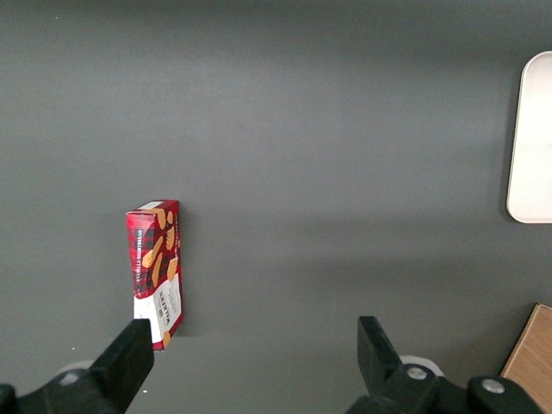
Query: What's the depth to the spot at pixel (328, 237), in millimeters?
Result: 564
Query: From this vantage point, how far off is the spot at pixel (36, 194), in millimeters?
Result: 549
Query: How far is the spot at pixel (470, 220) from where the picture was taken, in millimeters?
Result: 564
